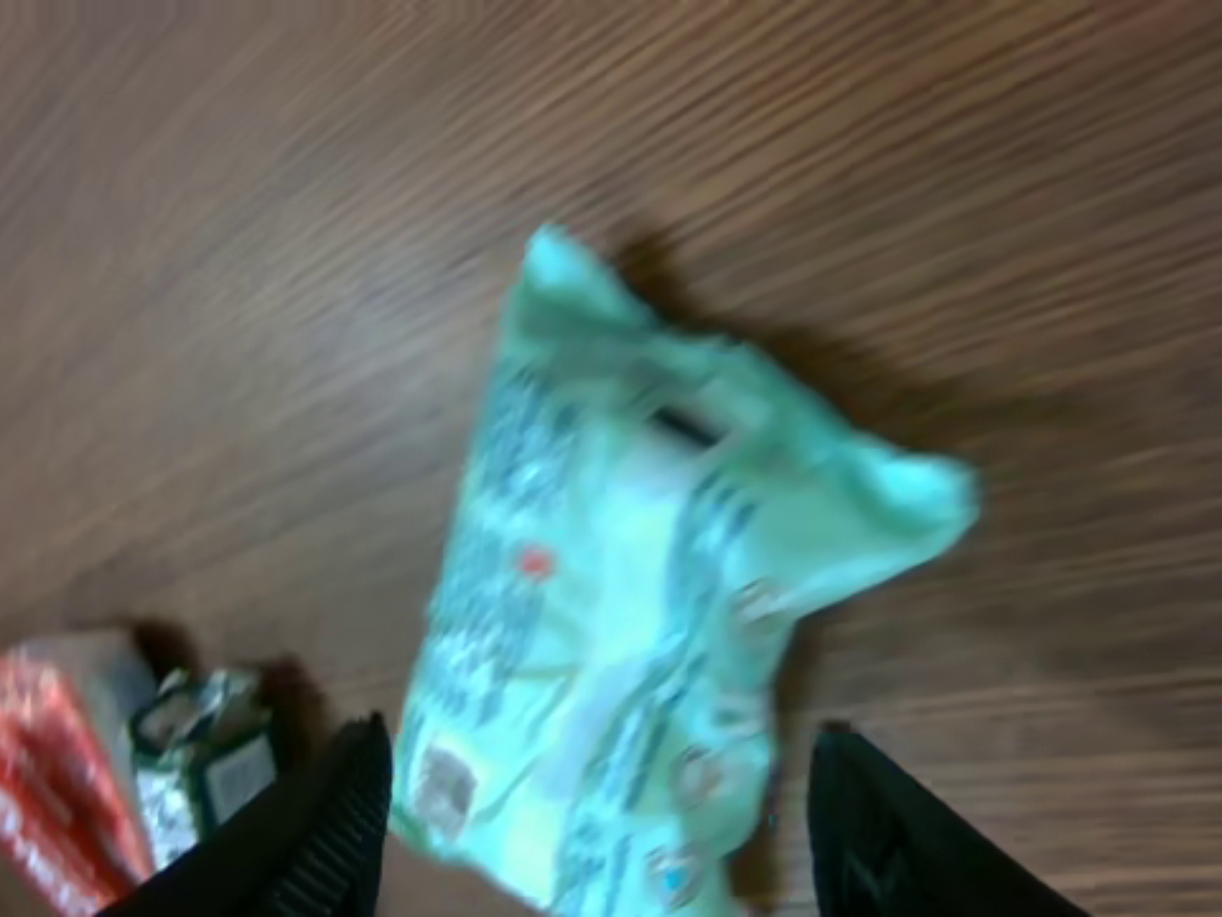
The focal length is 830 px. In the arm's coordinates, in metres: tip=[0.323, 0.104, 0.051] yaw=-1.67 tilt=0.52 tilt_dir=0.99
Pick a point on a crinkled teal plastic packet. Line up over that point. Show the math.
Crinkled teal plastic packet: pixel (683, 505)
Going straight down, the gripper lands at: (692, 656)
Offset right in the picture ≈ -0.001 m
Offset up in the picture ≈ 0.024 m
Picture right, in the arm's axes = (cos(yaw), sin(yaw)) = (cos(-1.67), sin(-1.67)) = (-0.099, -0.995)
Picture up, in the arm's axes = (-sin(yaw), cos(yaw)) = (0.995, -0.099)
Move = offset right × picture right + offset up × picture up = -0.001 × (-0.099, -0.995) + 0.024 × (0.995, -0.099) = (0.024, -0.001) m
Goal = tip + move = (0.323, 0.104) + (0.024, -0.001) = (0.347, 0.103) m
Distance to move = √(0.024² + (-0.001)²) = 0.024 m
Lined up before moving (within 0.02 m)? 0.024 ≥ 0.02, so no
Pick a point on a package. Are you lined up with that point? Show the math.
Package: pixel (202, 734)
Going straight down, the gripper lands at: (692, 656)
Offset right in the picture ≈ -0.130 m
Offset up in the picture ≈ -0.053 m
Picture right, in the arm's axes = (cos(yaw), sin(yaw)) = (cos(-1.67), sin(-1.67)) = (-0.099, -0.995)
Picture up, in the arm's axes = (-sin(yaw), cos(yaw)) = (0.995, -0.099)
Move = offset right × picture right + offset up × picture up = -0.130 × (-0.099, -0.995) + (-0.053) × (0.995, -0.099) = (-0.040, 0.135) m
Goal = tip + move = (0.323, 0.104) + (-0.040, 0.135) = (0.283, 0.239) m
Distance to move = √((-0.040)² + 0.135²) = 0.141 m
Lined up (within 0.02 m)? 0.141 ≥ 0.02, so no
